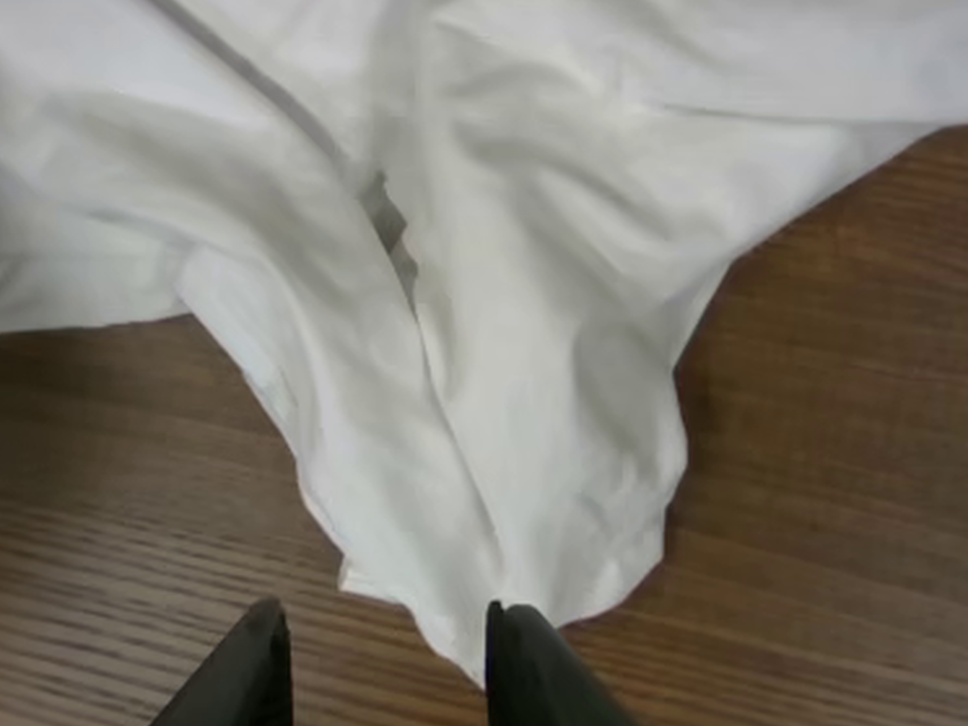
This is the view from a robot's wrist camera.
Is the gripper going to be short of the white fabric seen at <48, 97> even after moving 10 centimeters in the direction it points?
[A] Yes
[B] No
[A] Yes
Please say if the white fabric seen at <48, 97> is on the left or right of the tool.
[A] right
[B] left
[B] left
